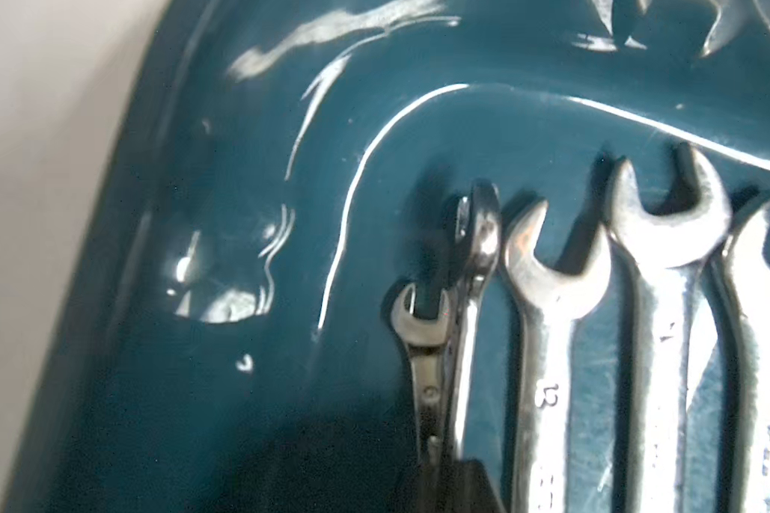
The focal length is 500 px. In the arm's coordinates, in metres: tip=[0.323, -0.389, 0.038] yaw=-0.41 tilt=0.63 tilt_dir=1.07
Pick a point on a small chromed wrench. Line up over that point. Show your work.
Small chromed wrench: at (560, 297)
Going straight down, the gripper lands at: (447, 482)
Error right in the image ≈ 0.026 m
Error up in the image ≈ 0.032 m
Image right, in the arm's axes = (cos(yaw), sin(yaw)) = (cos(-0.41), sin(-0.41)) = (0.917, -0.399)
Image up, in the arm's axes = (-sin(yaw), cos(yaw)) = (0.399, 0.917)
Move = error right * image right + error up * image up = 0.026 * (0.917, -0.399) + 0.032 * (0.399, 0.917) = (0.037, 0.019) m
Target = tip + move = (0.323, -0.389) + (0.037, 0.019) = (0.360, -0.370) m
Length of the move = sqrt(0.037^2 + 0.019^2) = 0.042 m
Already lined up (within 0.02 m)? 0.042 >= 0.02, so no
